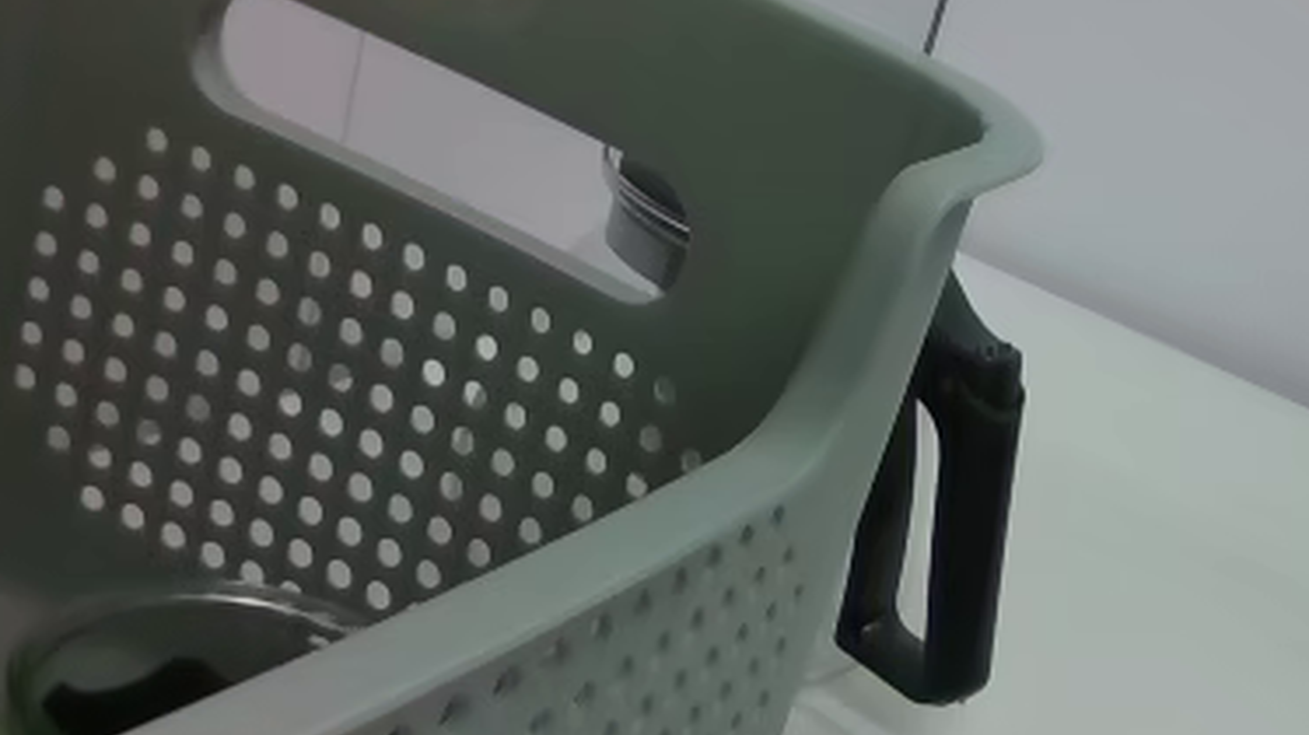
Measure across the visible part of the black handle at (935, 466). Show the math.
True size ≈ 10.5 cm
Endpoints: (908, 699), (958, 282)
Size in pixels = √((958 − 908)² + (699 − 282)²) = 420 px
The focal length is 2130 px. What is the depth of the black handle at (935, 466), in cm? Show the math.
Depth = focal length × true size ÷ size in pixels = 2130 × 10.5 ÷ 420 = 53.2 cm
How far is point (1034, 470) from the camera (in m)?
0.748
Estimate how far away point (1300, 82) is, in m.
0.895
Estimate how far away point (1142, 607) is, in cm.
67.1
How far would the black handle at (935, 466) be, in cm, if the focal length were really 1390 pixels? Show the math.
Depth = focal length × true size ÷ size in pixels = 1390 × 10.5 ÷ 420 = 34.8 cm
